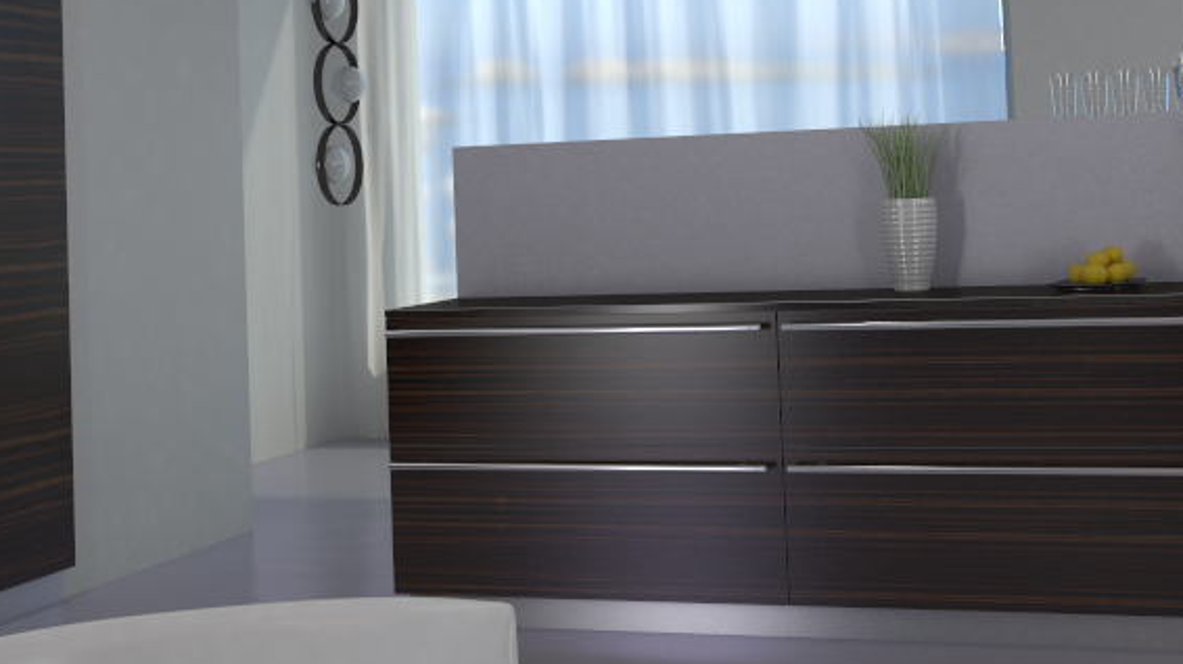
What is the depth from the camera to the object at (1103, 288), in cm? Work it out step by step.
Opposite edges: (1050, 288), (1146, 285)
Actual span across the line of sight ~ 24.3 cm
Apparent span = sqrt((1146 - 1050)**2 + (288 - 285)**2) = 96 px
Focal length ~ 1850 px
Distance from the camera = focal length * actual span / apparent span = 1850 * 24.3 / 96 = 468.3 cm
